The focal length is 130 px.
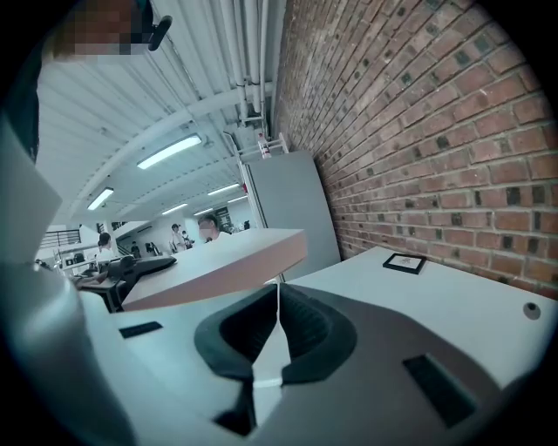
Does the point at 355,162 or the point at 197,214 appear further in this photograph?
the point at 197,214

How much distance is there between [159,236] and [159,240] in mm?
144

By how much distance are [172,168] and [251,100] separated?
2.47 meters

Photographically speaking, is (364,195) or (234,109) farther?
(234,109)

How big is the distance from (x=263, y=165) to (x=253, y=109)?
1.41m

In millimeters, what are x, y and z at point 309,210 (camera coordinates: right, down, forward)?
(234, -74, 965)

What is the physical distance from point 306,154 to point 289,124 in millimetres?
669

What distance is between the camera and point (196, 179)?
3.43 meters

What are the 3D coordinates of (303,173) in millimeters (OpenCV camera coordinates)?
(191, -352, 955)

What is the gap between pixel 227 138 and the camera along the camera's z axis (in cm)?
236.1

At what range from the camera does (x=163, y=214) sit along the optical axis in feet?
11.08

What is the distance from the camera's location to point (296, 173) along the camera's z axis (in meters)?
0.95

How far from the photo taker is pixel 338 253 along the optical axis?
39.13 inches

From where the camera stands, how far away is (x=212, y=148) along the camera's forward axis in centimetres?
253.2

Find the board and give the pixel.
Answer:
(219, 260)

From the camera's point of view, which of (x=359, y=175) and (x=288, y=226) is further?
(x=288, y=226)

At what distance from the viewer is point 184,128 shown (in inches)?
65.44

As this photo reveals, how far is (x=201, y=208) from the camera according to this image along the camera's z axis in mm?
3504
